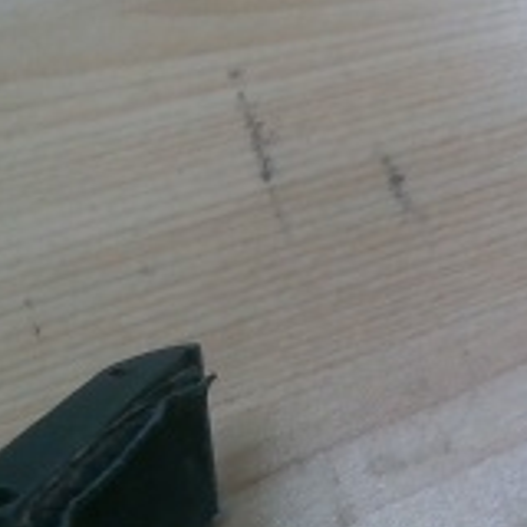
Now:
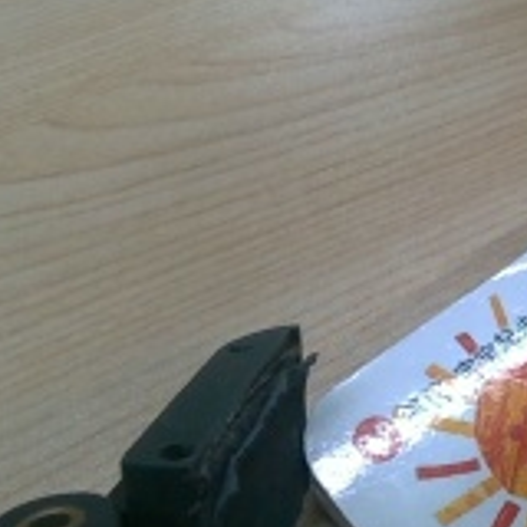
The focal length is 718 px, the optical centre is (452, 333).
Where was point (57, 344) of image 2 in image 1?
out of view
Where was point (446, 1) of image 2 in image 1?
out of view
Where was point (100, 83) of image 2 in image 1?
out of view
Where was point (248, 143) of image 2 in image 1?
out of view
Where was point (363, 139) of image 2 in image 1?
out of view
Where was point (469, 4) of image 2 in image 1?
out of view
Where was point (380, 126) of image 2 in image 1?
out of view
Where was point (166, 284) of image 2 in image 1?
out of view
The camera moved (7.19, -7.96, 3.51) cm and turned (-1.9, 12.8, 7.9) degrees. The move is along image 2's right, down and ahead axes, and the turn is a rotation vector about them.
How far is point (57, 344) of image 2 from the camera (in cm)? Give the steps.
In image 1: out of view, so can't triangulate
Depth by eye ≈ 11.9 cm
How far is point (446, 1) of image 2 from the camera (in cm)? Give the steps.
In image 1: out of view, so can't triangulate
Depth by eye ≈ 16.9 cm
